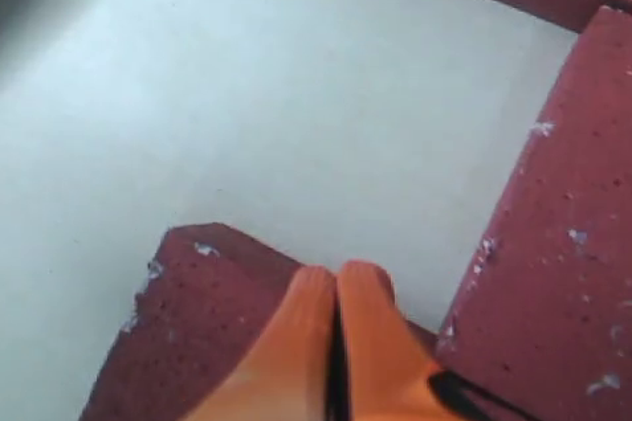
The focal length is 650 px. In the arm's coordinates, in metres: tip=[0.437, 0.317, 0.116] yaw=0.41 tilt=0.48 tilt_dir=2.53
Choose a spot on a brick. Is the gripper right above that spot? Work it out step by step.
Brick: at (607, 313)
Where the gripper would land: (424, 241)
Offset right in the picture ≈ 0.058 m
Offset up in the picture ≈ -0.012 m
Picture right, in the arm's axes = (cos(yaw), sin(yaw)) = (cos(0.41), sin(0.41)) = (0.917, 0.399)
Picture up, in the arm's axes = (-sin(yaw), cos(yaw)) = (-0.399, 0.917)
Move = offset right × picture right + offset up × picture up = 0.058 × (0.917, 0.399) + (-0.012) × (-0.399, 0.917) = (0.058, 0.012) m
Goal = tip + move = (0.437, 0.317) + (0.058, 0.012) = (0.495, 0.329) m
Distance to move = √(0.058² + 0.012²) = 0.059 m
Lined up (within 0.02 m)? 0.059 ≥ 0.02, so no
